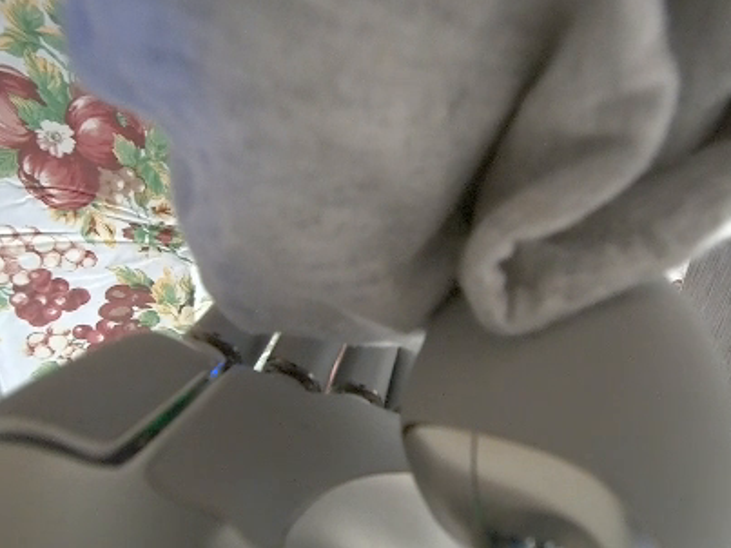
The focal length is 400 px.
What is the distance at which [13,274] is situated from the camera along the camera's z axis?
0.467 m

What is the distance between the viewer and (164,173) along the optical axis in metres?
0.492

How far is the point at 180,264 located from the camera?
51.6 cm

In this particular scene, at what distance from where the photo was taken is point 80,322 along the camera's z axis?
510 mm

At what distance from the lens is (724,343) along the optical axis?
1.561 metres

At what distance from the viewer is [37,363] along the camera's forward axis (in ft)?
1.641

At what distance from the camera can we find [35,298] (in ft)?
1.585

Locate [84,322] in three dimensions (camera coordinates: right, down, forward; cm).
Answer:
(-32.7, 5.4, 51.2)

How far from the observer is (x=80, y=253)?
49.2 cm

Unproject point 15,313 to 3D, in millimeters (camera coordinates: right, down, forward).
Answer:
(-373, 40, 477)

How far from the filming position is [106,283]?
511mm

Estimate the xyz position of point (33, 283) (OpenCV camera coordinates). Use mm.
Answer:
(-356, 11, 479)

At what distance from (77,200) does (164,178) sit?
0.088m

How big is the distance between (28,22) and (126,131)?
0.358 ft
